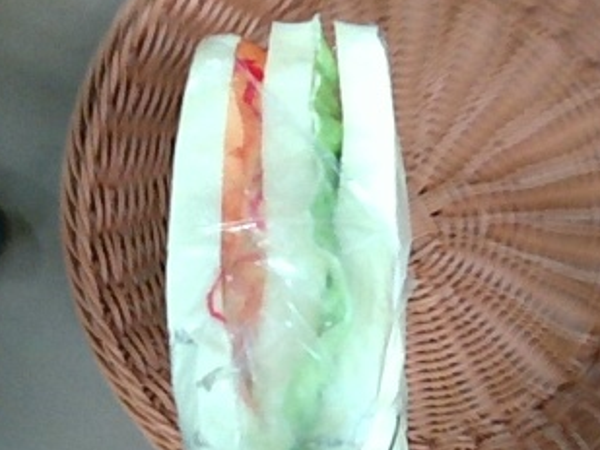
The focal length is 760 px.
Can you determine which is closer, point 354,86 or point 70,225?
point 354,86

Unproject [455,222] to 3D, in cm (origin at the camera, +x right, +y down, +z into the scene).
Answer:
(7.2, -0.1, 34.3)

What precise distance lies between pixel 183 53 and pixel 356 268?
0.233 m

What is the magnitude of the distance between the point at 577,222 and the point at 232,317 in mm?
242

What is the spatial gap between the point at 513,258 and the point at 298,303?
232 millimetres

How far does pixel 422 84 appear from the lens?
1.097 ft

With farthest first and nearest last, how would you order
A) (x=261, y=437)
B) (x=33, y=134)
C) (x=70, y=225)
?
(x=33, y=134)
(x=70, y=225)
(x=261, y=437)

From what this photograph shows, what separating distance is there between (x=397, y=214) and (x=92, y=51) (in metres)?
0.286

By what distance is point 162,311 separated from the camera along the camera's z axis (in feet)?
1.216

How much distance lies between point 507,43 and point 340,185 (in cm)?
21.4

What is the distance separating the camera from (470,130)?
0.333 metres

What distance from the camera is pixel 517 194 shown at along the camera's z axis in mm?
333

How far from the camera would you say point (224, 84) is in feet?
0.500

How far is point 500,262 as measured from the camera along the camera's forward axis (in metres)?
0.341

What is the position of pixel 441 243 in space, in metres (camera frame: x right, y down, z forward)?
(0.066, 0.009, 0.346)

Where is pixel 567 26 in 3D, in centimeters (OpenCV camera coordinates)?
(11.4, -8.4, 31.0)

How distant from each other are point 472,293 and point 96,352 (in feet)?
0.577

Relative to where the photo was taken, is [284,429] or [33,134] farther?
[33,134]

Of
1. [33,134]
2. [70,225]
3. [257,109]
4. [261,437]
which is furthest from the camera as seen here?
[33,134]

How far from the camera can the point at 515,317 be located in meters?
0.344

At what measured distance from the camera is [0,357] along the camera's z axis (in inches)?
16.84

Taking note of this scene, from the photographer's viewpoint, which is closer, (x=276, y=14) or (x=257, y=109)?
(x=257, y=109)

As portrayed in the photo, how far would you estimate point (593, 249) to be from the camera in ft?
1.079
